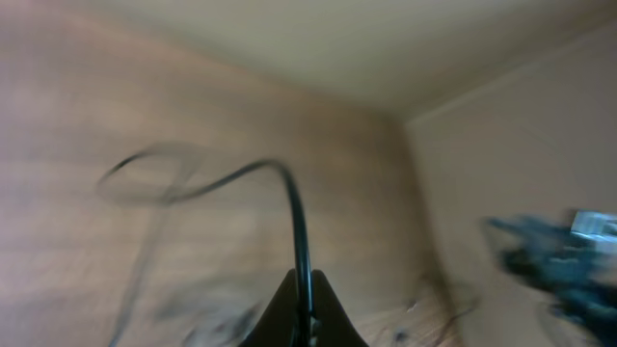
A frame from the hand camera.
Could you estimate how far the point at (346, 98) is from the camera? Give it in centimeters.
80.0 centimeters
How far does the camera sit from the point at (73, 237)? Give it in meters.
0.352 meters
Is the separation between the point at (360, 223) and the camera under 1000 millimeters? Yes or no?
Yes
